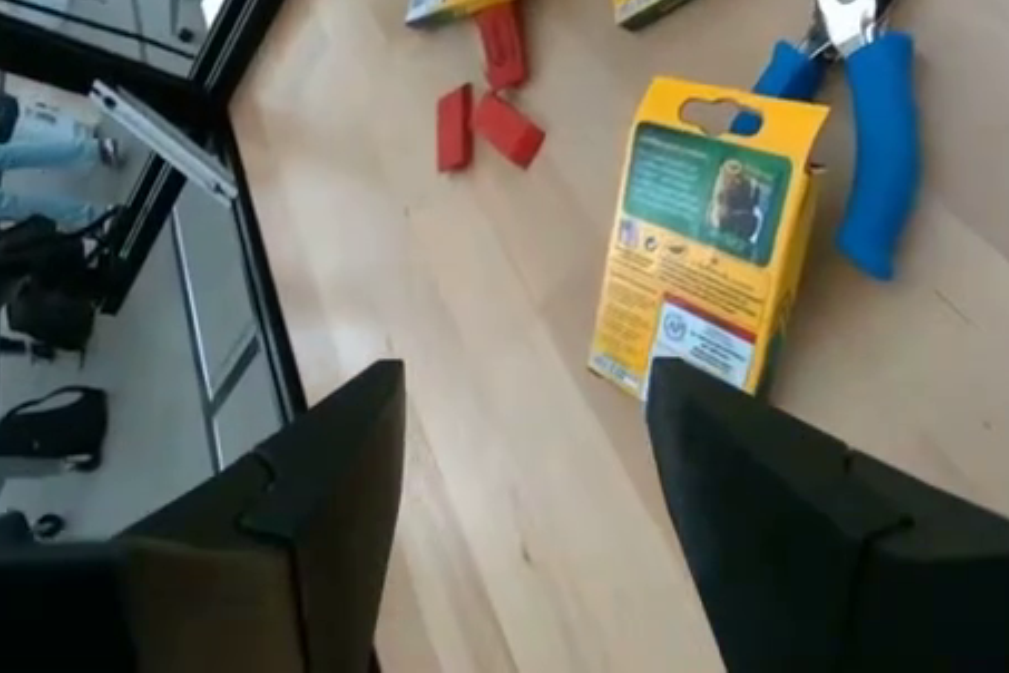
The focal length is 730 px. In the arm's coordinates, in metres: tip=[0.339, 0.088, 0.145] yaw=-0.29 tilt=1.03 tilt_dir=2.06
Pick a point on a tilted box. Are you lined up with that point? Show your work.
Tilted box: pixel (711, 226)
Going straight down, the gripper lands at: (921, 436)
Offset right in the picture ≈ -0.040 m
Offset up in the picture ≈ 0.067 m
Picture right, in the arm's axes = (cos(yaw), sin(yaw)) = (cos(-0.29), sin(-0.29)) = (0.958, -0.286)
Picture up, in the arm's axes = (-sin(yaw), cos(yaw)) = (0.286, 0.958)
Move = offset right × picture right + offset up × picture up = -0.040 × (0.958, -0.286) + 0.067 × (0.286, 0.958) = (-0.019, 0.076) m
Target = tip + move = (0.339, 0.088) + (-0.019, 0.076) = (0.320, 0.164) m
Distance to move = √((-0.019)² + 0.076²) = 0.078 m
Lined up (within 0.02 m)? 0.078 ≥ 0.02, so no
